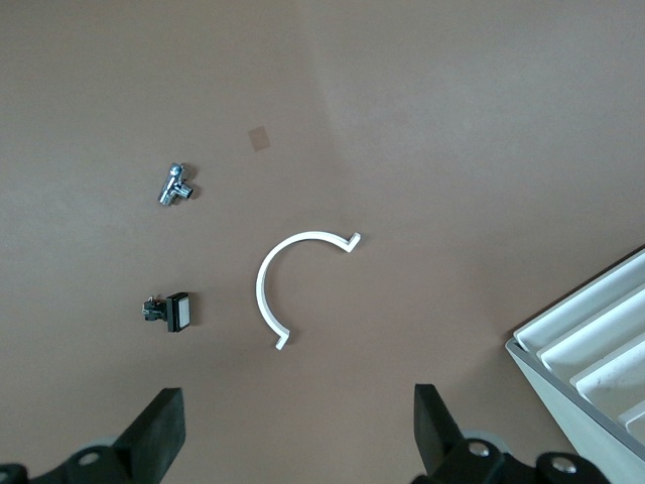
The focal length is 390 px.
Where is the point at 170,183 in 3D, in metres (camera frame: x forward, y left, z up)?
(0.533, 0.212, 0.087)

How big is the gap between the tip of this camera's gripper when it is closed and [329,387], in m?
0.445

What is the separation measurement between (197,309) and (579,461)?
538 mm

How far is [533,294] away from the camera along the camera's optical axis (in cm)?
56.6

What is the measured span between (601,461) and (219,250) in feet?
1.798

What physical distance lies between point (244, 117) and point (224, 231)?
0.160 m

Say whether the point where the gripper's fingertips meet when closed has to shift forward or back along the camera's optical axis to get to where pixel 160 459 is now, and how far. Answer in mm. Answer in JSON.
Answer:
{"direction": "back", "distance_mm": 35}

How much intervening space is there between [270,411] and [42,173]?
1.557 feet

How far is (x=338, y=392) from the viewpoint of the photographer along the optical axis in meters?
0.585

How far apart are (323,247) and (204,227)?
171mm

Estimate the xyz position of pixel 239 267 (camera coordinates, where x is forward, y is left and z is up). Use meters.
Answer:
(0.561, 0.124, -0.031)

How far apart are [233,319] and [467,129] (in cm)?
42.6

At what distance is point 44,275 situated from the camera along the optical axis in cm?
56.3

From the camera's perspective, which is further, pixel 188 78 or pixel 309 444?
pixel 309 444

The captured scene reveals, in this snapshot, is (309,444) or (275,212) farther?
(309,444)

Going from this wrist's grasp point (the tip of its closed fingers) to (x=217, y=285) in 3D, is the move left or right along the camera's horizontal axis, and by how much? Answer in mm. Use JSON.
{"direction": "left", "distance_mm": 146}

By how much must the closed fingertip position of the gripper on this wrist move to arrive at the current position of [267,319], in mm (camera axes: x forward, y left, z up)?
(385, 71, -40)

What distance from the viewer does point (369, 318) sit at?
22.46 inches

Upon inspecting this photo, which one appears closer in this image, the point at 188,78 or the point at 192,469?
the point at 188,78

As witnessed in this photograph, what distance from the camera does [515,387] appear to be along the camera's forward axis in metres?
0.583

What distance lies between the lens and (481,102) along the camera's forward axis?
1.748 ft

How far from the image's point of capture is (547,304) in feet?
1.861

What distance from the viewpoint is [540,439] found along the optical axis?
59.3cm

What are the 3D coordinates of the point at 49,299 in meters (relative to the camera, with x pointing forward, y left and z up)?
(0.568, 0.405, -0.079)

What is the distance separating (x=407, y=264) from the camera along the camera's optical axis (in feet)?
1.839

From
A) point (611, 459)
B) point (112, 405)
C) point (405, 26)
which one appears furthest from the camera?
point (112, 405)

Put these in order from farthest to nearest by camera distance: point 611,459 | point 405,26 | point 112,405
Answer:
point 112,405
point 405,26
point 611,459
